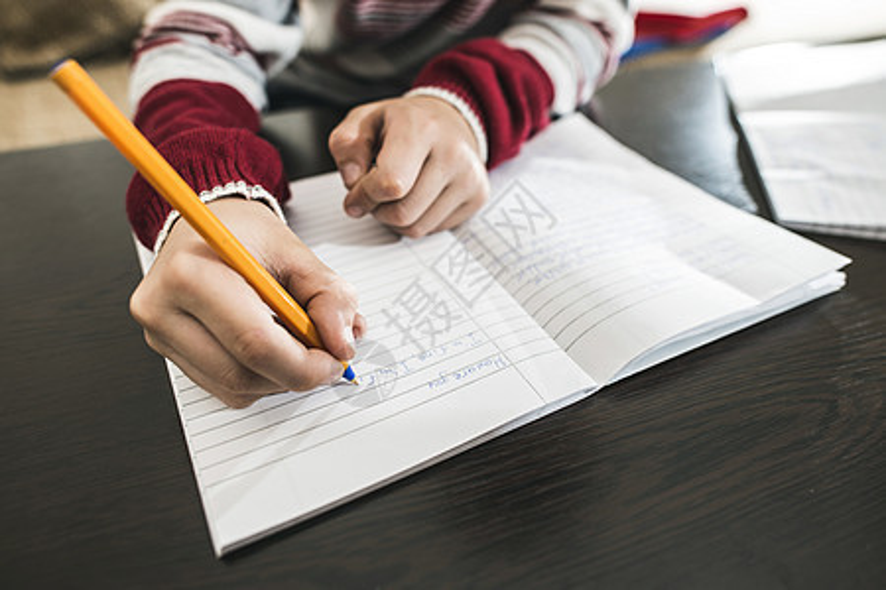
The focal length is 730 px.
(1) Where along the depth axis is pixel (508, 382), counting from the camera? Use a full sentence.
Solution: Relative to the camera, pixel (508, 382) sits at a depth of 0.251 metres.
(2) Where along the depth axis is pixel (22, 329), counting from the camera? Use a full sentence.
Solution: Relative to the camera, pixel (22, 329) sits at a depth of 0.297 metres.
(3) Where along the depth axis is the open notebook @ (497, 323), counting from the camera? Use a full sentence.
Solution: Relative to the camera, the open notebook @ (497, 323) sits at a depth of 0.274 metres.
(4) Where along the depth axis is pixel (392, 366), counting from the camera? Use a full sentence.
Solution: Relative to the camera, pixel (392, 366) sits at a depth of 0.258 metres.
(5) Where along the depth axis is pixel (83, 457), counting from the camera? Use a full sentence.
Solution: Relative to the camera, pixel (83, 457) sits at a depth of 0.241 metres.
